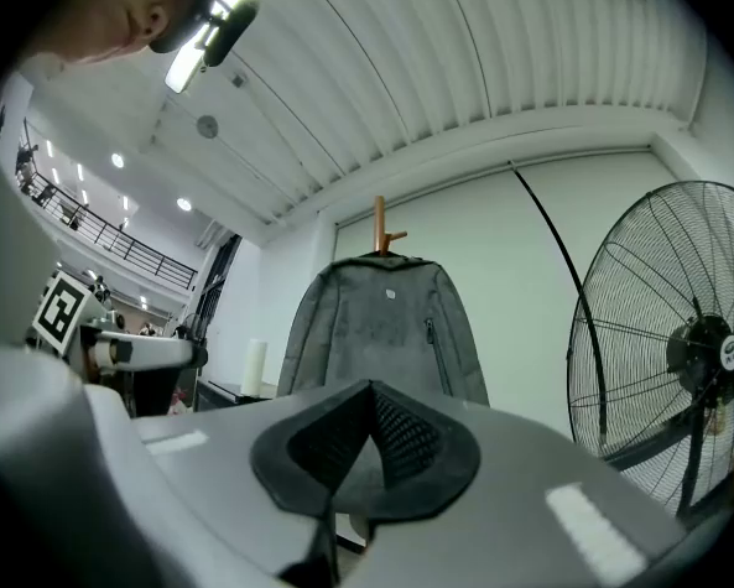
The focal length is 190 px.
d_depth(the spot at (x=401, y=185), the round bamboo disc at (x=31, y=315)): Not in frame
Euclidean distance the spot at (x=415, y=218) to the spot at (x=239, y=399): 1546 mm
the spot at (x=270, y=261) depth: 2121 mm
